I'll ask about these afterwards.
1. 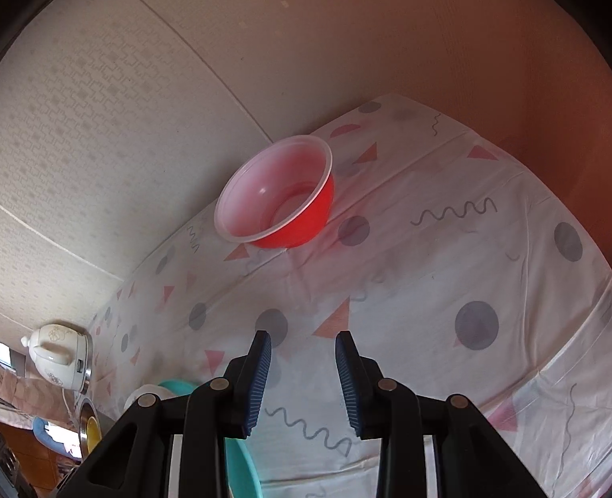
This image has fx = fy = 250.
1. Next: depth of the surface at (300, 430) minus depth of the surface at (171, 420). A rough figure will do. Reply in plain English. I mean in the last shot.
How much farther the surface at (300, 430) is than the surface at (171, 420) from the camera: 78 millimetres.
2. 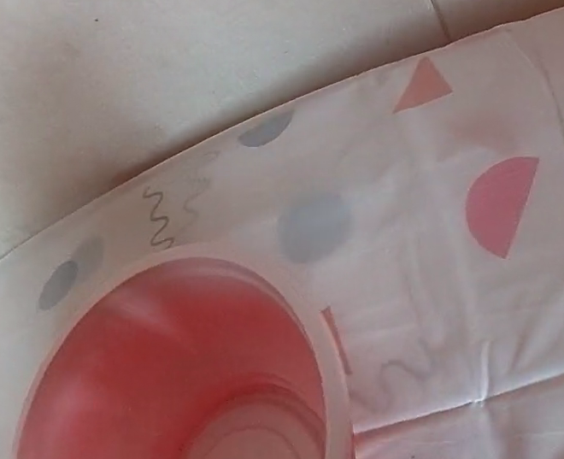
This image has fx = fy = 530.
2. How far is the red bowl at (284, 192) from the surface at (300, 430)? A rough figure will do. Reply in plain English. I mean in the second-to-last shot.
The actual distance between the red bowl at (284, 192) and the surface at (300, 430) is close to 218 millimetres.
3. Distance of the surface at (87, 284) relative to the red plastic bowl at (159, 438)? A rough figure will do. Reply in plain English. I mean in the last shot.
The red plastic bowl at (159, 438) and the surface at (87, 284) are 117 millimetres apart.
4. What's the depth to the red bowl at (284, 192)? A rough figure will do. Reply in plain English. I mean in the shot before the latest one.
The red bowl at (284, 192) lies at roughly 252 millimetres from the camera.
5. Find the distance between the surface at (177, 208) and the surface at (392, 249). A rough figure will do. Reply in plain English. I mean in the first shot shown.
The surface at (177, 208) and the surface at (392, 249) sit about 336 millimetres from each other.
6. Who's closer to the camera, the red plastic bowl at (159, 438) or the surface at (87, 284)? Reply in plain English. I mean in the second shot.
When the red plastic bowl at (159, 438) and the surface at (87, 284) are compared by distance to the camera, the closer is the red plastic bowl at (159, 438).
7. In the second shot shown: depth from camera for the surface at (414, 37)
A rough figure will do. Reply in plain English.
By my estimate, the surface at (414, 37) is 269 millimetres from the camera.
